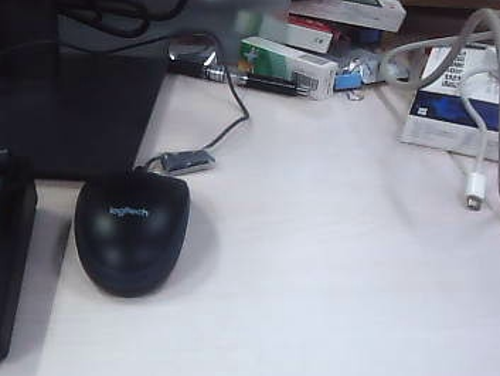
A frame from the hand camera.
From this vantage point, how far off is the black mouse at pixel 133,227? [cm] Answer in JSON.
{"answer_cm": 32.5}
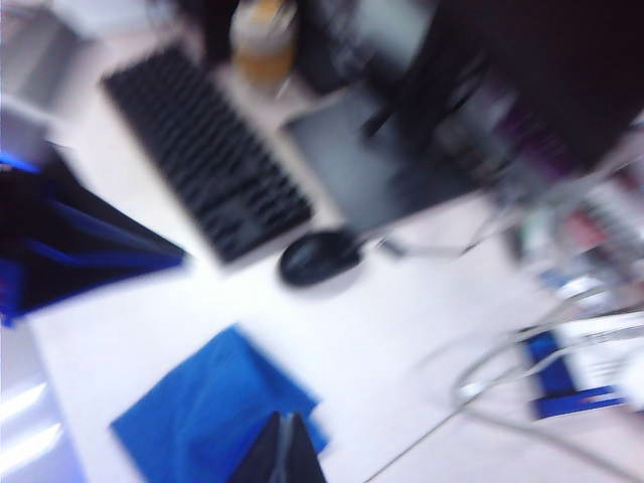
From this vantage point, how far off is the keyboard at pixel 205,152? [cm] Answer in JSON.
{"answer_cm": 60.2}
